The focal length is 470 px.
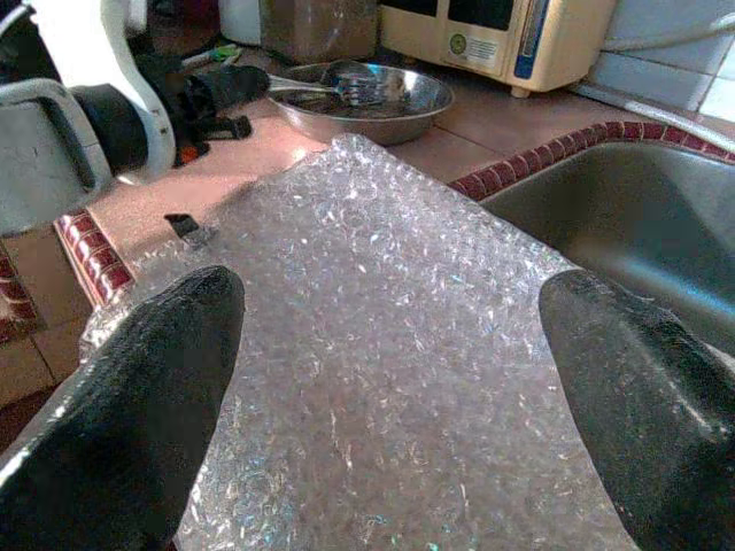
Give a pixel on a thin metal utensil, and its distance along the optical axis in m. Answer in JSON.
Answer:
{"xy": [301, 85], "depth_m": 0.404}

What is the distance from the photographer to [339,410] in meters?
0.154

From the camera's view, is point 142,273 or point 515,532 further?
point 142,273

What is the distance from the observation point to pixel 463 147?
378mm

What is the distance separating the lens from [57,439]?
5.3 centimetres

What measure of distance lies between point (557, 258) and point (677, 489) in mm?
145

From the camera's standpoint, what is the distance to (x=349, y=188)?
0.235 meters

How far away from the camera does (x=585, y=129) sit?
424 mm

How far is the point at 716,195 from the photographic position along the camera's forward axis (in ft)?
1.345

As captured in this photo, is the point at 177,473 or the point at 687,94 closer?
the point at 177,473

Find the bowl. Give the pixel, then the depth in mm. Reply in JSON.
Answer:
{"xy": [395, 108], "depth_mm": 428}

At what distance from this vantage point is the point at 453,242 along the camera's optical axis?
205 millimetres

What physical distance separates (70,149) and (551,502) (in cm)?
22.5

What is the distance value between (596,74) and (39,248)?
1.910 feet

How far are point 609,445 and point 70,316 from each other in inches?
16.19

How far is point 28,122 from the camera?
0.595 feet

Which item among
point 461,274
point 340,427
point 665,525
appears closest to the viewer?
point 665,525

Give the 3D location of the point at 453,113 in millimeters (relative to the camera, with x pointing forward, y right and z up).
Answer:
(437, 83, 149)

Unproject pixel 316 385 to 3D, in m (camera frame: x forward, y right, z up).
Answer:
(0.162, -0.017, -0.041)
